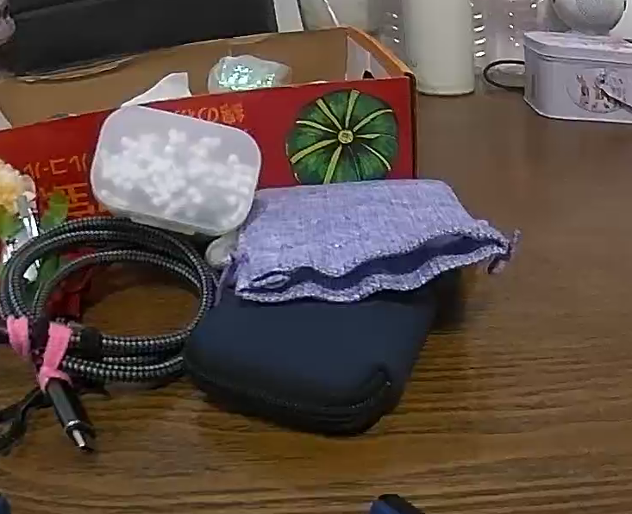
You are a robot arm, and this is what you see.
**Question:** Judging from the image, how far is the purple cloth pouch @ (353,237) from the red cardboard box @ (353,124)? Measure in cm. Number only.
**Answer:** 12

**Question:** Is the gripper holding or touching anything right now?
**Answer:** No, nothing

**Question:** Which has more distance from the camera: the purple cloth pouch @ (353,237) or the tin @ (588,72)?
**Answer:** tin

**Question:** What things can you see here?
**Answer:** Red cardboard box, clear container of cotton swabs, purple pouch, dark zip case, coiled cable, flowers, white tin, bottles, table

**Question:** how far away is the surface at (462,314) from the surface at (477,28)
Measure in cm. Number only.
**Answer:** 47

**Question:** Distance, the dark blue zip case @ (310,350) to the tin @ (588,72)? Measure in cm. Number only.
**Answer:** 40

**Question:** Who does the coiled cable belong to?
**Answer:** Can't tell from the photo

